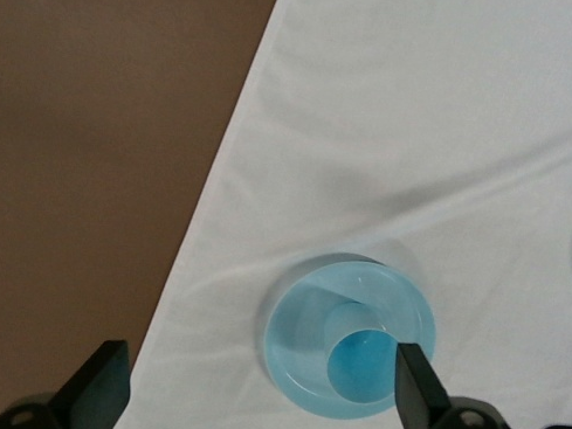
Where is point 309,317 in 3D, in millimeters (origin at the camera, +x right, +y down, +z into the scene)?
(25, 110, 491)

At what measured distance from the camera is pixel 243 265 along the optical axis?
1.571ft

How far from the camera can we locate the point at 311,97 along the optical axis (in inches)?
17.39

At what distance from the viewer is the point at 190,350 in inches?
19.65

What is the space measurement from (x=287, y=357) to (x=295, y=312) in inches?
2.09

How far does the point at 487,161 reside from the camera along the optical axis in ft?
1.532

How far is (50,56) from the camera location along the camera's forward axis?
1.376 ft

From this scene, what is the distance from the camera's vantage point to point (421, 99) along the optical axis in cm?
44.8

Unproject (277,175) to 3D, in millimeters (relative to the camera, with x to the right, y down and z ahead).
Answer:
(-8, -39, 458)

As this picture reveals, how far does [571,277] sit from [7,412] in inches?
21.82

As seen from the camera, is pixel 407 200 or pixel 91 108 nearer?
pixel 91 108

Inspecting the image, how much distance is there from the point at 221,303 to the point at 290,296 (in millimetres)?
74

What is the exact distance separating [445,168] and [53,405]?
42.6 cm

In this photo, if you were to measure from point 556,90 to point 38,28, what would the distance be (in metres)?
0.510

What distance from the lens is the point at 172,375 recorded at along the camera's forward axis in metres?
0.506

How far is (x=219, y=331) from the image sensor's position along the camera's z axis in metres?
0.495

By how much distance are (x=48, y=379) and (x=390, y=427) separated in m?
0.389

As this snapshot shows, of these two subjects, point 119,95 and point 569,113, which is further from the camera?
point 569,113

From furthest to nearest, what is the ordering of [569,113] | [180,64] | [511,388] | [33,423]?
[511,388] → [569,113] → [180,64] → [33,423]

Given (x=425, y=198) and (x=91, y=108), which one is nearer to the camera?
(x=91, y=108)

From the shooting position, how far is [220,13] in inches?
16.47

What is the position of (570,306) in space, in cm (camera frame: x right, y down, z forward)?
(32.4, 10.5, 51.3)

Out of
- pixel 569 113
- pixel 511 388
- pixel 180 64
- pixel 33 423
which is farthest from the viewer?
pixel 511 388
